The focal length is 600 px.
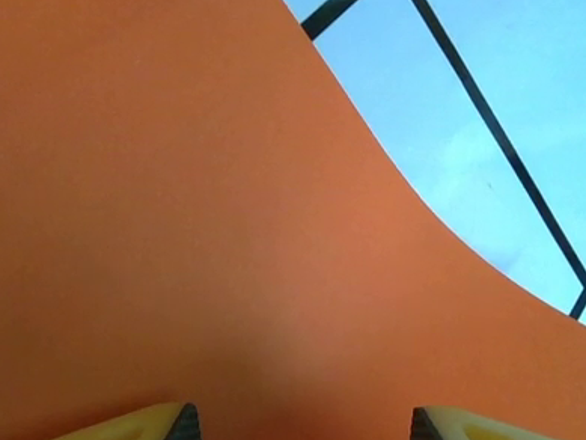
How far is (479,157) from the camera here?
0.448 feet

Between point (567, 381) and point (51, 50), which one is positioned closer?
point (51, 50)

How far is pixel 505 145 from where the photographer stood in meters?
0.142

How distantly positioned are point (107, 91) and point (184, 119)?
0.013 metres

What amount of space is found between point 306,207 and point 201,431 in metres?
0.043

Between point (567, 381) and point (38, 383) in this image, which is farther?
point (567, 381)

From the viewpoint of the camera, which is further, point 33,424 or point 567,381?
point 567,381

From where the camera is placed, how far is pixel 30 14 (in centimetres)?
8.6

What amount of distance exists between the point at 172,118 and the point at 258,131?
0.016 metres

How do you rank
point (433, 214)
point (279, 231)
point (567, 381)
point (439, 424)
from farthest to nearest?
point (567, 381), point (433, 214), point (279, 231), point (439, 424)

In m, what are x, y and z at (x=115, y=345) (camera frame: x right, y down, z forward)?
(-0.027, 0.019, 0.091)

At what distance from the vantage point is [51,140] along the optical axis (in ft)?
0.285

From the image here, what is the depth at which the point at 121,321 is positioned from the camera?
9.1 cm

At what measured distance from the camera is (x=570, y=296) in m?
0.154

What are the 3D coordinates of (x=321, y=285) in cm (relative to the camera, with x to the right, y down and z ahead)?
(0.5, 1.2, 11.2)

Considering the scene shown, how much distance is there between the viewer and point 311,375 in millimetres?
111

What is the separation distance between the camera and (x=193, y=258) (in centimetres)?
9.8

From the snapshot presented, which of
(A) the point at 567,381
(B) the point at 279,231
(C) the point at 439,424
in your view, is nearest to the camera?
(C) the point at 439,424

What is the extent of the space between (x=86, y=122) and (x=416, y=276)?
0.238 ft

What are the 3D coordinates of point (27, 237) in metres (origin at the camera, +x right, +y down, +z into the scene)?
(-0.038, 0.002, 0.085)

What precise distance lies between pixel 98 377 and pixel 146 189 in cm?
2.9

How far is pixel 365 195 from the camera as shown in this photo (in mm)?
118

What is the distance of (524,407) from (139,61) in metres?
0.117
